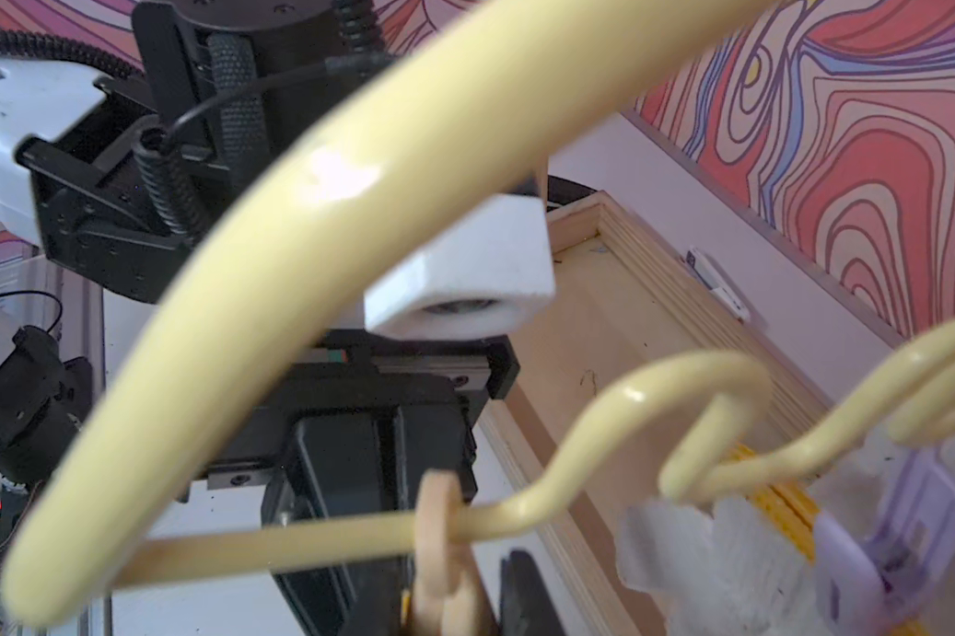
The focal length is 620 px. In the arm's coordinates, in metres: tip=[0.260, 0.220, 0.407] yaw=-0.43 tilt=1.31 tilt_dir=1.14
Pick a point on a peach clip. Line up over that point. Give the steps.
Peach clip: at (439, 547)
Spot straight below the gripper: (462, 588)
Gap right in the picture ≈ -0.002 m
Gap up in the picture ≈ -0.004 m
Picture right, in the arm's axes = (cos(yaw), sin(yaw)) = (cos(-0.43), sin(-0.43)) = (0.909, -0.417)
Picture up, in the arm's axes = (-sin(yaw), cos(yaw)) = (0.417, 0.909)
Move = gap right · picture right + gap up · picture up = -0.002 · (0.909, -0.417) + (-0.004) · (0.417, 0.909) = (-0.003, -0.003) m
Target = tip + move = (0.260, 0.220) + (-0.003, -0.003) = (0.257, 0.217) m
Length of the move = √((-0.003)² + (-0.003)²) = 0.004 m
Lined up to begin with (within 0.02 m)? 0.004 < 0.02, so yes
